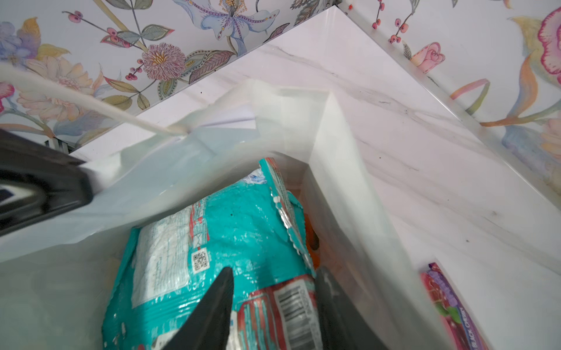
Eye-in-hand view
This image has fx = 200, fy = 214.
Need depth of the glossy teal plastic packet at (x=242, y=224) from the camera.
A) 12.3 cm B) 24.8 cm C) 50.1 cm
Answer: A)
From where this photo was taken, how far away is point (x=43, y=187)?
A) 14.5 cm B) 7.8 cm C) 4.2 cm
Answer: B)
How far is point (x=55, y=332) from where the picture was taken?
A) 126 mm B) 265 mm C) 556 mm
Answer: A)
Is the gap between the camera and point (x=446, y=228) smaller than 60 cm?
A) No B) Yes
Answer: B)
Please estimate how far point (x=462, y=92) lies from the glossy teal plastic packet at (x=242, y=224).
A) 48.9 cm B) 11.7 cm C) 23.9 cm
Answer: A)
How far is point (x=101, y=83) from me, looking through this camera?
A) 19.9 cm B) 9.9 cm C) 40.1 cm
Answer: C)
